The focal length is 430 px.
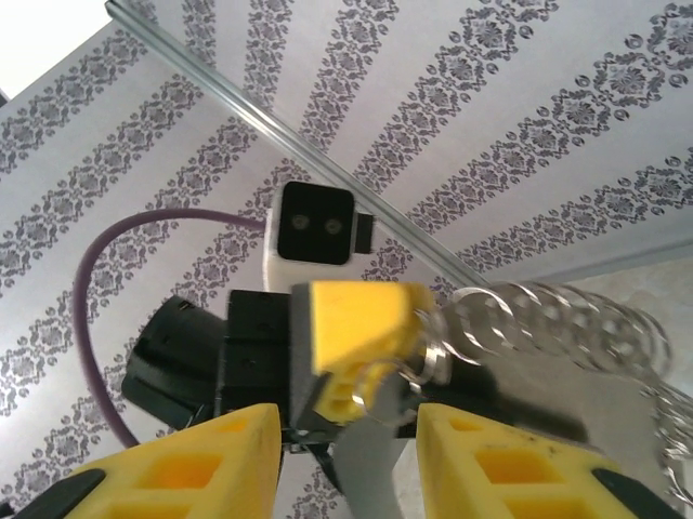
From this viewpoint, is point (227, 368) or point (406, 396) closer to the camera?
point (406, 396)

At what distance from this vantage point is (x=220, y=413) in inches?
7.22

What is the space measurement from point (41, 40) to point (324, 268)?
1518 millimetres

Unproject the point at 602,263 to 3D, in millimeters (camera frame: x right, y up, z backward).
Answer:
(382, 1, -631)

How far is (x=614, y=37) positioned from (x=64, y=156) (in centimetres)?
83.7

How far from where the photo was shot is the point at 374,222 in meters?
0.24

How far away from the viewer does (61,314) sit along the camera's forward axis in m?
0.71

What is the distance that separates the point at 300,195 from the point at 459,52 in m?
0.39

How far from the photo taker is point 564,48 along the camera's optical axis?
0.43 metres

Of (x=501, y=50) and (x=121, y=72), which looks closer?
(x=501, y=50)

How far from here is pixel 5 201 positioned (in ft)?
2.34

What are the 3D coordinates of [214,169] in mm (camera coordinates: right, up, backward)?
(-257, 185, -828)

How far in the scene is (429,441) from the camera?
3.22 inches

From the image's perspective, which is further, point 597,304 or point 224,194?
point 224,194

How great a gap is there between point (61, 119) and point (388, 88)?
597mm

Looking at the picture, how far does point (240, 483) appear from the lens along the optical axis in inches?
2.56

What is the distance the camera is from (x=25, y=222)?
28.24 inches

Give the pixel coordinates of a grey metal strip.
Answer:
[374,476]
